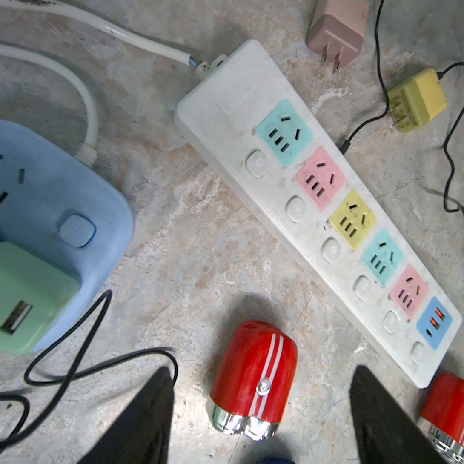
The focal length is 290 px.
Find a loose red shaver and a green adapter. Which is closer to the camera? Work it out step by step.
Loose red shaver: pixel (255, 378), depth ≈ 19.6 cm
Green adapter: pixel (4, 302), depth ≈ 11.3 cm
Depths: 11.3 < 19.6
Answer: green adapter
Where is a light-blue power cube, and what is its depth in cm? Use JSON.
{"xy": [35, 200], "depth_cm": 15.5}
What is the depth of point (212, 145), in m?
0.188
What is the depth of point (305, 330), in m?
0.246
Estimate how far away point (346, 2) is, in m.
0.233
